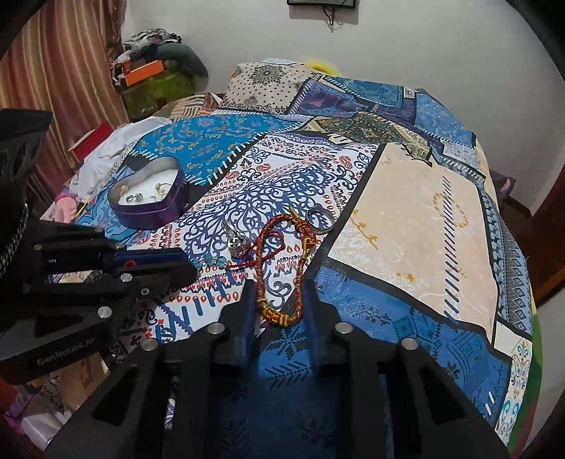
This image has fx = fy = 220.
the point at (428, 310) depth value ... 10.3 cm
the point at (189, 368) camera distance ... 5.4 cm
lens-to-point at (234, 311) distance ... 8.9 cm
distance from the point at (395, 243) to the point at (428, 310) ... 5.6 cm
